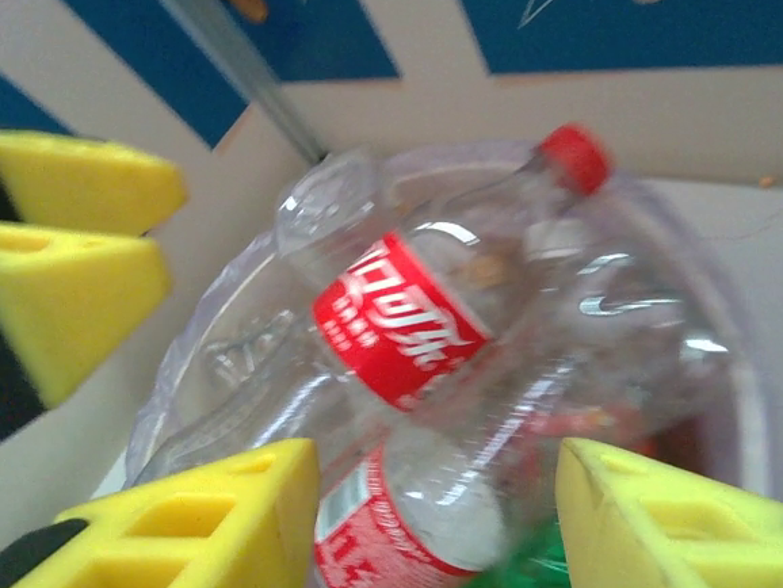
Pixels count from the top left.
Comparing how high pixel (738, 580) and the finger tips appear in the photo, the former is lower.
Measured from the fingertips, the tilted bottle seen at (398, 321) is 10.2 cm away.
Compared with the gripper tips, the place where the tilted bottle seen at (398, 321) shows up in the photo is higher.
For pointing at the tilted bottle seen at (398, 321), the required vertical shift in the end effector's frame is down.
